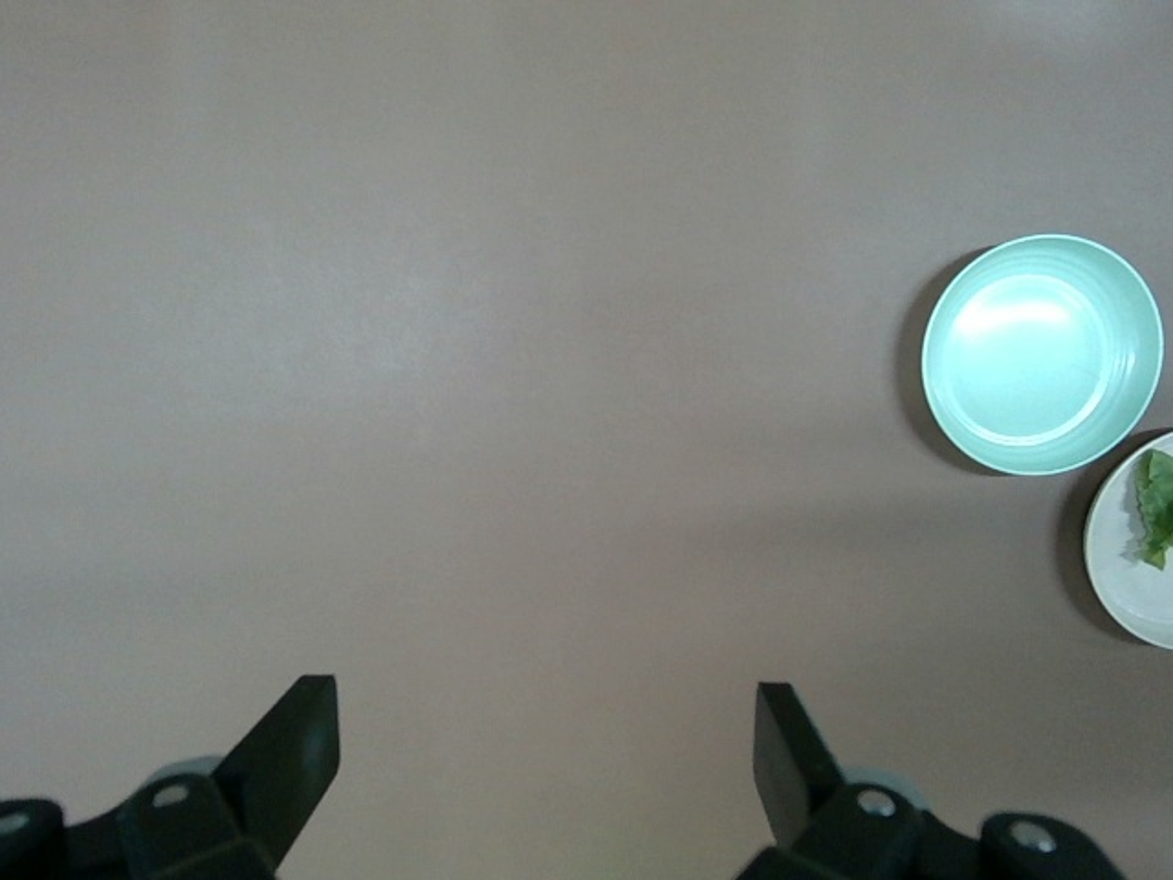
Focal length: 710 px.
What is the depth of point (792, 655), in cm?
64.4
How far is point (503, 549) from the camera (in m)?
0.637
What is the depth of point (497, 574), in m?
0.640
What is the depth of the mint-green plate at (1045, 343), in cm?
59.1
